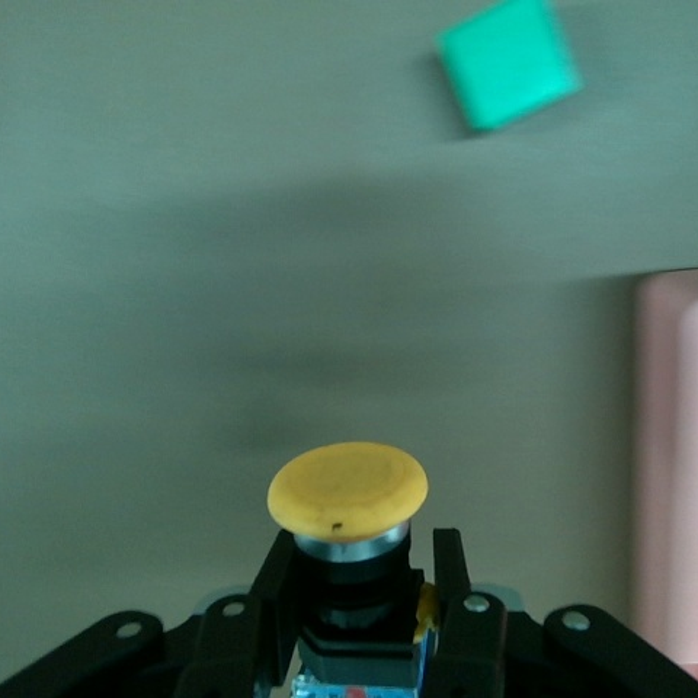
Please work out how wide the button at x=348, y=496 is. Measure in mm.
Approx. 40 mm.
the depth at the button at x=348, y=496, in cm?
Approx. 14 cm.
